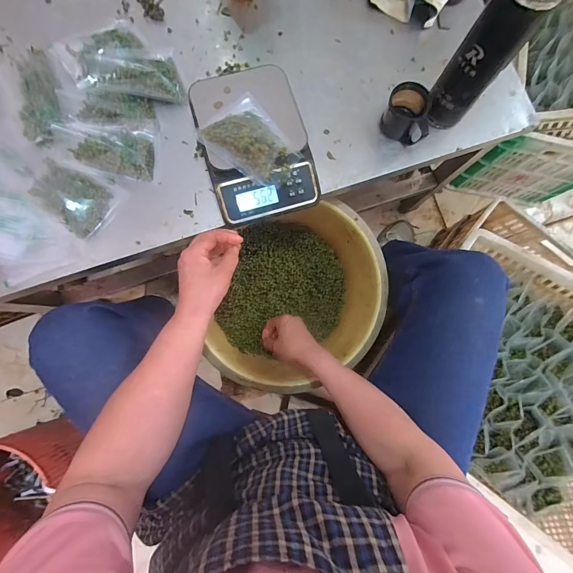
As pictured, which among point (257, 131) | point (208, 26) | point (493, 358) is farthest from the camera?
point (208, 26)

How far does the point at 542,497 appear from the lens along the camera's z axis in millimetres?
587

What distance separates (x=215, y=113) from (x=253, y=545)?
0.490 m

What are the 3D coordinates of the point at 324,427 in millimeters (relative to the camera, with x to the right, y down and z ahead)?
(52, 196, 433)

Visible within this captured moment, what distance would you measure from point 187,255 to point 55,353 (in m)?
0.196

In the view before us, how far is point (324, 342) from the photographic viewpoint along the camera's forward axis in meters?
0.692

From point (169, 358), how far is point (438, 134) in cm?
53.6

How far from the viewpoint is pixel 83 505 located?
0.285 meters

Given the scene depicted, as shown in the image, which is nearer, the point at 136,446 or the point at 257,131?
the point at 136,446

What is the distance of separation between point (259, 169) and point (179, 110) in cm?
21.1

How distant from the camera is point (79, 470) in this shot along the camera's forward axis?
0.328 meters

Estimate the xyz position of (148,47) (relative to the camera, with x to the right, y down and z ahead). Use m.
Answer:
(-0.229, -0.397, 0.518)

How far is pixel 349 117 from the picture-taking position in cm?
52.1

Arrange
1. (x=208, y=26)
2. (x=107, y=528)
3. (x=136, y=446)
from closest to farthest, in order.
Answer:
(x=107, y=528) → (x=136, y=446) → (x=208, y=26)

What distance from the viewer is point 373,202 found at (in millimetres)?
760

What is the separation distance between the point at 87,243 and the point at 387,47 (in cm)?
58.9

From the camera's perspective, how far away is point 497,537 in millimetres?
255

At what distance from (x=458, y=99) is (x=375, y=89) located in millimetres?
140

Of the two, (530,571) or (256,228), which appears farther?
(256,228)

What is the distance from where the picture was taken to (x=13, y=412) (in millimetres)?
860

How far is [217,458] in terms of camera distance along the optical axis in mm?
388

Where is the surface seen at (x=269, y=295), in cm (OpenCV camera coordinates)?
(-3.6, 1.8, 65.7)

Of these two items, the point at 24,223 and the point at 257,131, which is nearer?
the point at 257,131
